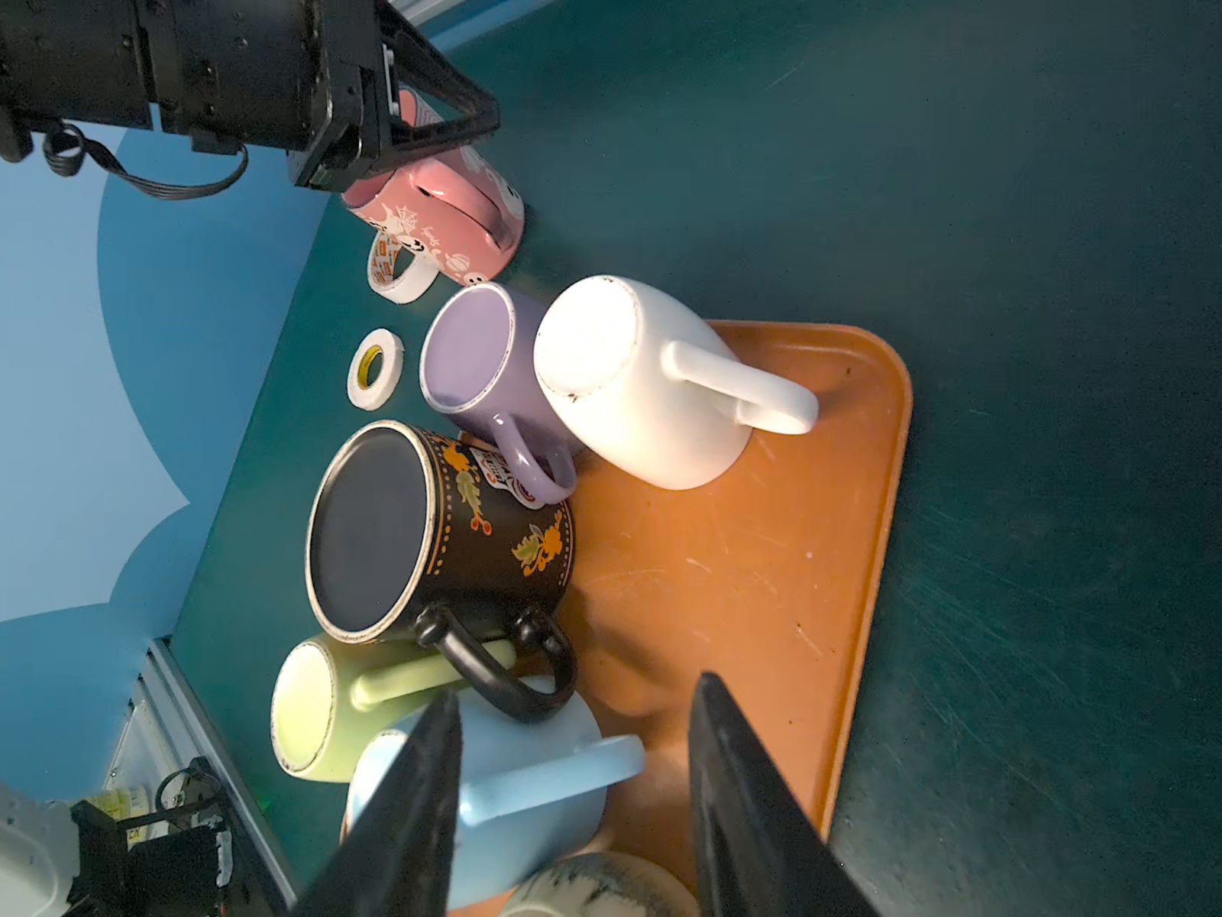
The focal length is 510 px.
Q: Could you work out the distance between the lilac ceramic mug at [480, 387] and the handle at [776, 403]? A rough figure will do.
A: 14 centimeters.
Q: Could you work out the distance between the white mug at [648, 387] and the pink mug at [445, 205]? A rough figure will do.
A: 24 centimeters.
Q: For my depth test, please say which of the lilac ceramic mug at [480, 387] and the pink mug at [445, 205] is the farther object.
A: The pink mug.
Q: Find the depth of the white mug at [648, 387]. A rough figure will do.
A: 20 centimeters.
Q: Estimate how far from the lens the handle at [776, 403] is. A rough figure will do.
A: 21 centimeters.
